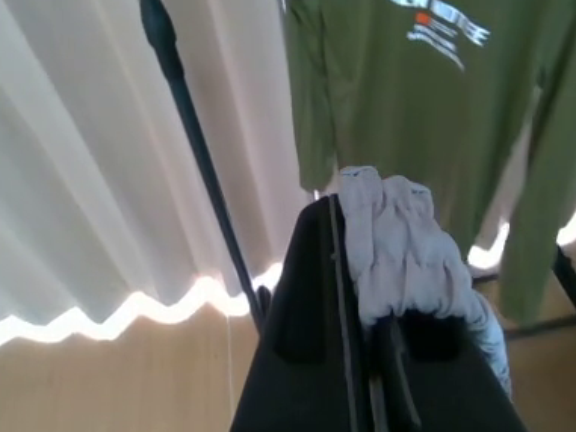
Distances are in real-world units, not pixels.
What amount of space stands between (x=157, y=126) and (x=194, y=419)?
2.126 feet

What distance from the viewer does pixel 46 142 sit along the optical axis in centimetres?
85.1

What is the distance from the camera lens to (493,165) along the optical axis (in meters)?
0.653

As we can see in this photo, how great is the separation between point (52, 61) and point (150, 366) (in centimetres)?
73.5

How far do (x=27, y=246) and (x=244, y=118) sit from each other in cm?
54.3

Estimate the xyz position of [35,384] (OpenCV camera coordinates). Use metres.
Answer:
(-0.615, 0.412, 1.206)

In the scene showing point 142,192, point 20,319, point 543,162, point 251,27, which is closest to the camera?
point 543,162

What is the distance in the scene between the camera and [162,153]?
2.952 feet

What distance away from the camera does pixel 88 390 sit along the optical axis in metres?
1.173

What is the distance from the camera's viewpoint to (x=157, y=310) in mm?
1256

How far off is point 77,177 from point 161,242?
0.772 ft

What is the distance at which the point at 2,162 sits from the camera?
88.4 cm

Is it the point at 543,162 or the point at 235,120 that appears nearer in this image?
the point at 543,162

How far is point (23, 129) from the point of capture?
0.834 meters

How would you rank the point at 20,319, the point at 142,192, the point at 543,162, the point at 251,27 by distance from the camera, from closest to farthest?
the point at 543,162 → the point at 251,27 → the point at 142,192 → the point at 20,319

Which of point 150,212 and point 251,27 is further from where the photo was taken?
point 150,212

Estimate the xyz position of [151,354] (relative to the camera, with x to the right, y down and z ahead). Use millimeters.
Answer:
(-332, 339, 1206)

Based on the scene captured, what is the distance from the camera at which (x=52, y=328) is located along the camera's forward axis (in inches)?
50.51

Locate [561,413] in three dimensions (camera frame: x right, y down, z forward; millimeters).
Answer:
(570, 411, 976)

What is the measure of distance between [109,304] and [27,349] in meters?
0.260

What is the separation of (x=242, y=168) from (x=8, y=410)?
826 mm

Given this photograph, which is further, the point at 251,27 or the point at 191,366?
the point at 191,366

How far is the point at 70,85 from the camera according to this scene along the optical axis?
78.4 cm
